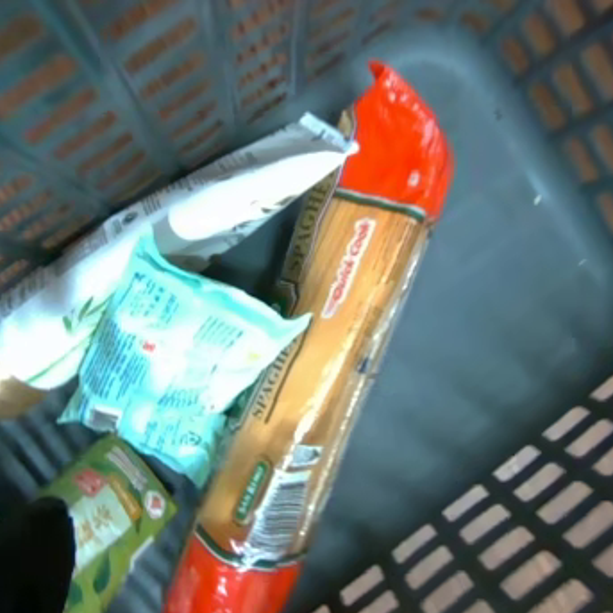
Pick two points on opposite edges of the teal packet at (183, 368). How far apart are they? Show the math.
True size ≈ 7.4 cm
Opposite edges: (99, 323), (236, 396)
Size in the image = sqrt((236 - 99)^2 + (396 - 323)^2) = 155 px
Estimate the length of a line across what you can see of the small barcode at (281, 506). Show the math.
True size ≈ 4.3 cm
Opposite edges: (265, 556), (293, 471)
Size in the image = sqrt((293 - 265)^2 + (556 - 471)^2) = 89 px
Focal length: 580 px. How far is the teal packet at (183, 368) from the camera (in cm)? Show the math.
Distance = focal length * true size / size in the image = 580 * 7.4 / 155 = 27.7 cm
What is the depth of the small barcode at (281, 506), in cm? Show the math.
Distance = focal length * true size / size in the image = 580 * 4.3 / 89 = 28.0 cm
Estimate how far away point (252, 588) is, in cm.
27.7
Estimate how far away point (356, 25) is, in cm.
26.2
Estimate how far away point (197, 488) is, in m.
0.342
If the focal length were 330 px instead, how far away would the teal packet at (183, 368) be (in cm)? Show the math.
Distance = focal length * true size / size in the image = 330 * 7.4 / 155 = 15.8 cm
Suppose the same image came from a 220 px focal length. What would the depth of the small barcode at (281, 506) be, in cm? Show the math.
Distance = focal length * true size / size in the image = 220 * 4.3 / 89 = 10.6 cm
